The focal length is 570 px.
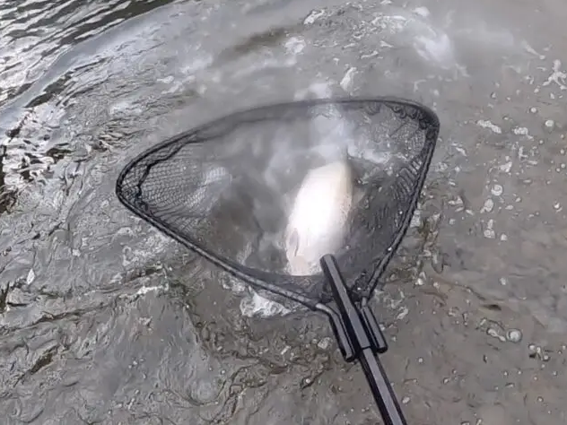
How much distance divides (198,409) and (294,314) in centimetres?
85

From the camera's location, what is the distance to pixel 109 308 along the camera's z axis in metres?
4.03

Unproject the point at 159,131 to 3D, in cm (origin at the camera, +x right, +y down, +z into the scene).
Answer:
(-112, -74, 519)

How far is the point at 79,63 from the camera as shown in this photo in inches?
241

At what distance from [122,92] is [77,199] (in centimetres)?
140

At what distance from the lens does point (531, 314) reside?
3679 mm

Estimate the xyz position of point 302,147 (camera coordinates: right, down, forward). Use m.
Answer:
(0.16, -0.52, 4.48)

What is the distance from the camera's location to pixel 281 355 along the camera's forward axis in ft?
12.1

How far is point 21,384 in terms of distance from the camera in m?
3.78

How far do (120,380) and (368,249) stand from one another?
182cm

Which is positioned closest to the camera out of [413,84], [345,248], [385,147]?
[345,248]

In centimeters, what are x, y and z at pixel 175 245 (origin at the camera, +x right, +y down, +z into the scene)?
(-80, 24, 427)

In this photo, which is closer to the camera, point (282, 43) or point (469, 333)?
point (469, 333)

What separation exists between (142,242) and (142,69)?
2292mm

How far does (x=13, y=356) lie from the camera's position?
12.9 ft

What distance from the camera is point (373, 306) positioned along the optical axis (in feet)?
12.4

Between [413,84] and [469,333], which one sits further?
[413,84]

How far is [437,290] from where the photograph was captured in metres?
3.85

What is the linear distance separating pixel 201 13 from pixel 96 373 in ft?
13.8

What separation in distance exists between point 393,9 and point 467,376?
404 centimetres

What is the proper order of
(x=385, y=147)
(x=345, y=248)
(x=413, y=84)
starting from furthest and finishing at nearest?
(x=413, y=84)
(x=385, y=147)
(x=345, y=248)

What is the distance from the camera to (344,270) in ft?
10.5

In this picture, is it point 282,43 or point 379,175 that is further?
point 282,43
